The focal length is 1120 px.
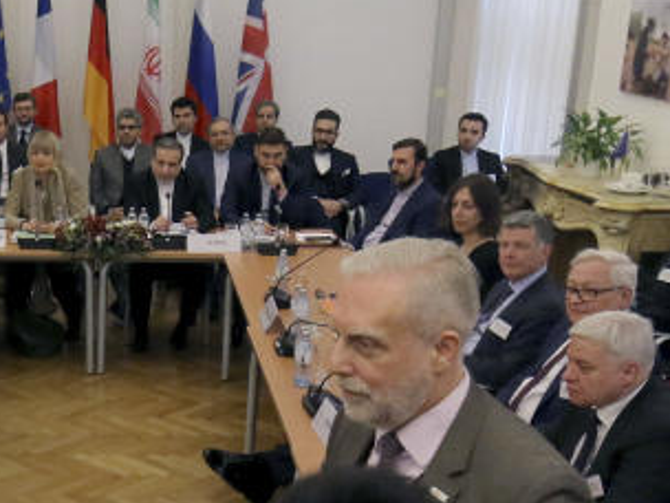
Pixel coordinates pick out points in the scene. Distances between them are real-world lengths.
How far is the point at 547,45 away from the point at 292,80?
2.51 meters

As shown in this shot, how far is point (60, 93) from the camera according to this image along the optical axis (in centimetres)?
1057

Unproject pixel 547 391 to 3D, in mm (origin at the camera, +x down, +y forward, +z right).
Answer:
(504, 4231, 721)

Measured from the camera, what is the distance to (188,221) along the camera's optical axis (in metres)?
7.69

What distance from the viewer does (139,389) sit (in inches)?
266

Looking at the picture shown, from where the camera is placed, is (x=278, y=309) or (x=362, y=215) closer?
(x=278, y=309)

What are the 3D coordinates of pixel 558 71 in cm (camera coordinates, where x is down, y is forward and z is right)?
(-124, 889, 150)

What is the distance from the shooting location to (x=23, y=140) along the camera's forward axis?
30.0ft

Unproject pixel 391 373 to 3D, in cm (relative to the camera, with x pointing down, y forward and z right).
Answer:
(23, 222, 10)

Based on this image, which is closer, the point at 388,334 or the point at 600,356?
the point at 388,334

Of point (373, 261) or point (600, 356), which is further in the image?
point (600, 356)

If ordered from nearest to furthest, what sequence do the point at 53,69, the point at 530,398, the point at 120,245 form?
the point at 530,398, the point at 120,245, the point at 53,69

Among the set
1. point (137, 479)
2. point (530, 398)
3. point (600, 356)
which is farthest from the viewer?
point (137, 479)

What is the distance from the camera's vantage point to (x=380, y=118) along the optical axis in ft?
36.3

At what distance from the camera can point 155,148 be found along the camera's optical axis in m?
7.85

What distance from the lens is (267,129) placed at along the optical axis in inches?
341

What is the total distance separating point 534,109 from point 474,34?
5.50ft

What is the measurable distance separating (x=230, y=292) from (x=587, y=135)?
8.21 ft

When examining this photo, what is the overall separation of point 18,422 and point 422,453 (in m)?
4.29

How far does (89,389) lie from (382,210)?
3.39 meters

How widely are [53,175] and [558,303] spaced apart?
13.4 feet

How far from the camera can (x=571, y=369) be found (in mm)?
3582

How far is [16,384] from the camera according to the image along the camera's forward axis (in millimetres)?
6674
